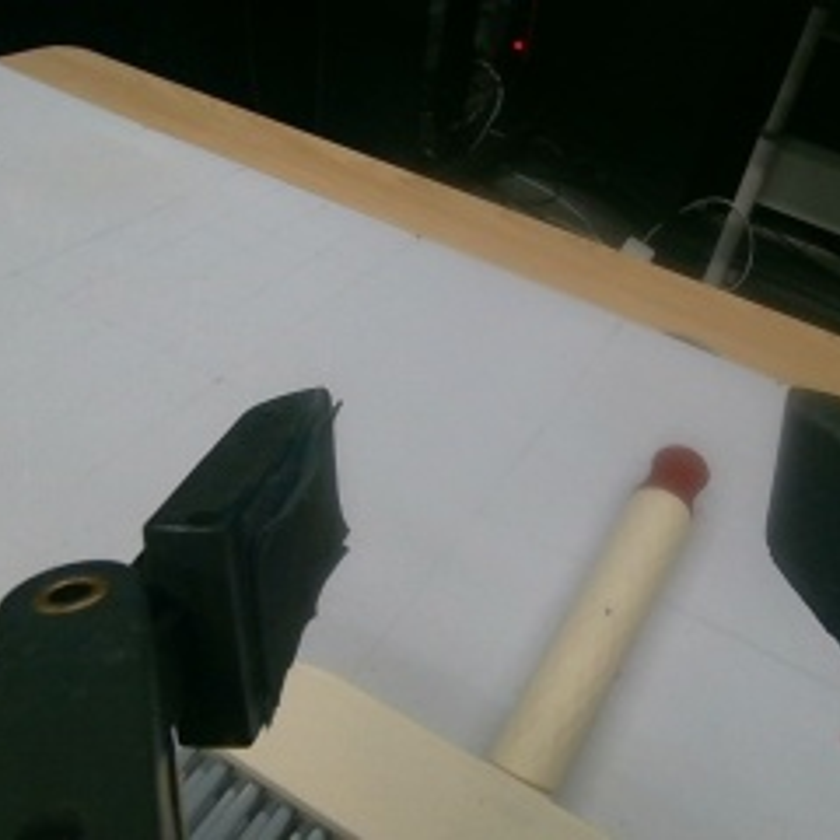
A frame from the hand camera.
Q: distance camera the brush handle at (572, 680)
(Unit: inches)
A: It's roughly 8.2 in from the lens.
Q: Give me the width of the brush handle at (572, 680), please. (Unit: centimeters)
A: The brush handle at (572, 680): about 1.9 cm.
